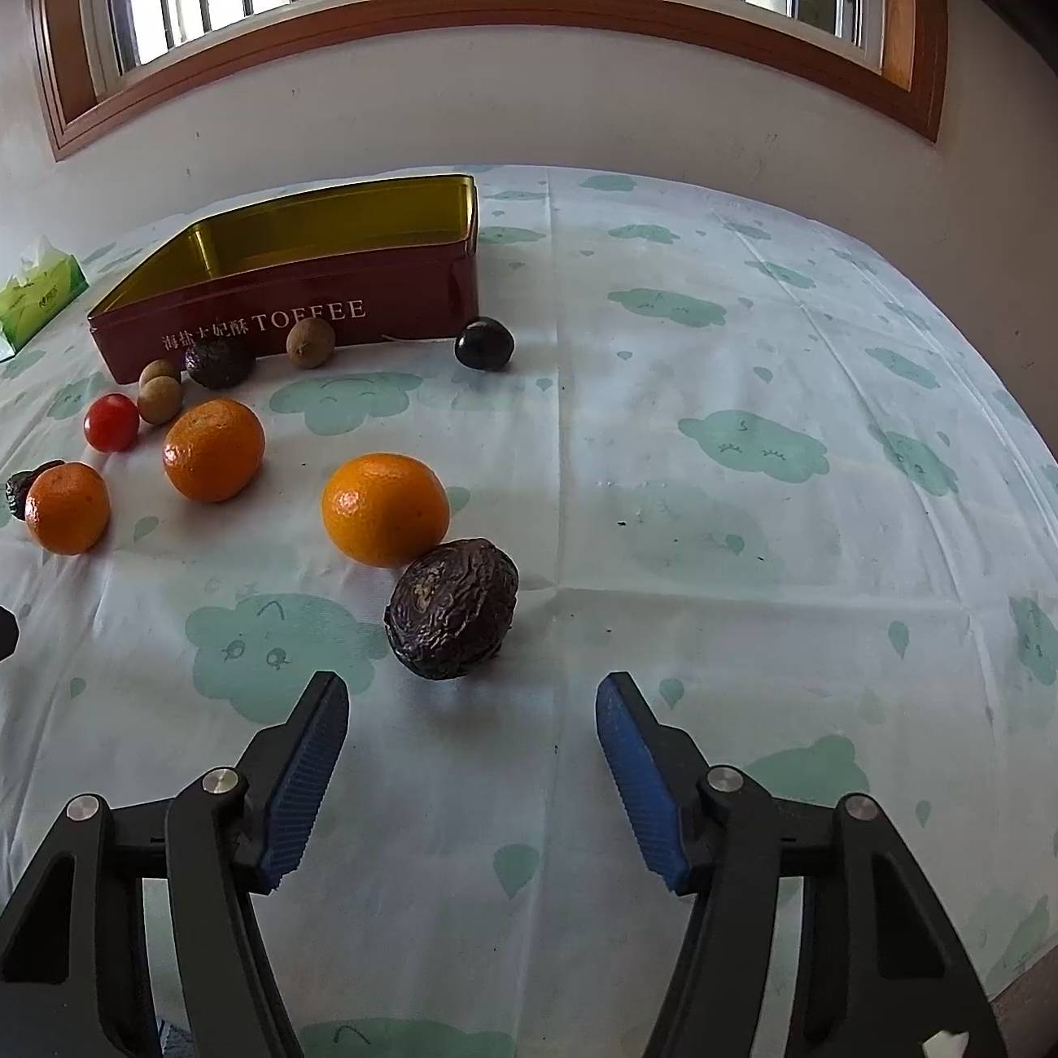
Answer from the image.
Q1. Give me the width of the orange near 386,512, please.
A: 1 cm
B: 2 cm
C: 4 cm
A1. C

Q2. How far apart, point to point, are the dark cherry-like fruit near 485,347 and the red tomato near 110,424?
A: 10 cm
B: 18 cm
A2. B

Q3. Report the depth value at the orange near 386,512.
A: 13 cm
B: 9 cm
A3. A

